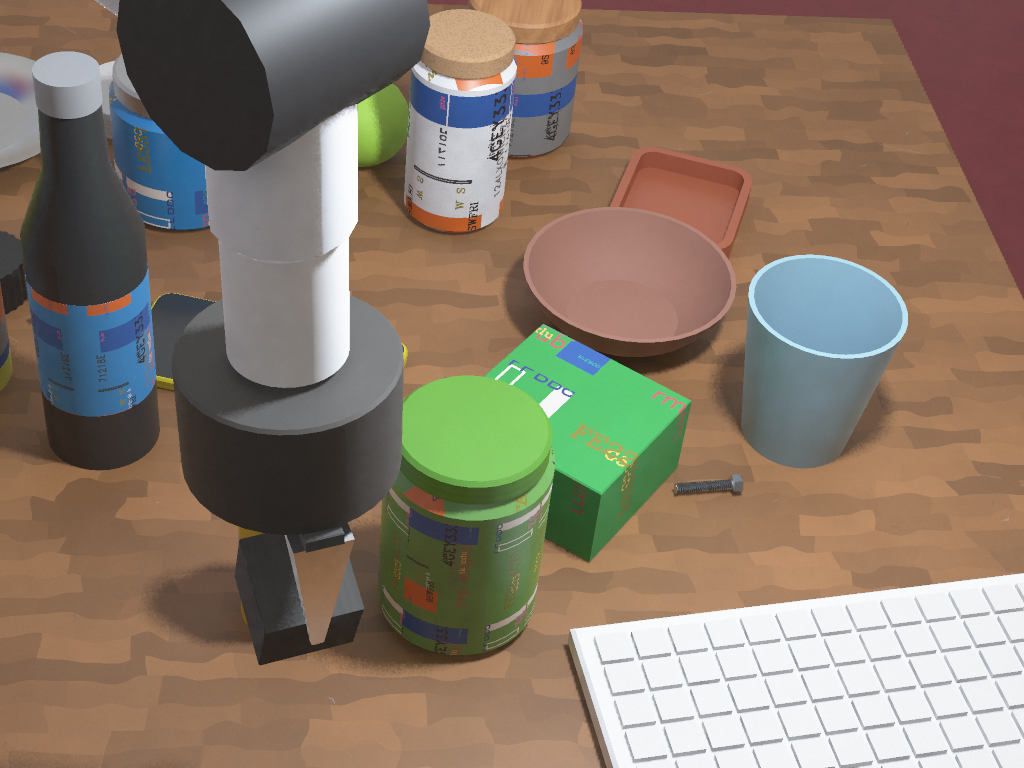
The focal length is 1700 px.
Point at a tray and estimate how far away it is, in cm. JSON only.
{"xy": [687, 192], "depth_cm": 113.7}
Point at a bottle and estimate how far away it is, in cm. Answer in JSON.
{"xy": [87, 279], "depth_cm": 82.1}
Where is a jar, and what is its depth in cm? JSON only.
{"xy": [460, 121], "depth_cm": 102.3}
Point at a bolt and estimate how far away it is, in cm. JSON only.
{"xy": [714, 485], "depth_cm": 93.2}
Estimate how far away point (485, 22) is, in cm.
102.9
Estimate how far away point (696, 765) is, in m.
0.783
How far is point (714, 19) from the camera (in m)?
1.313
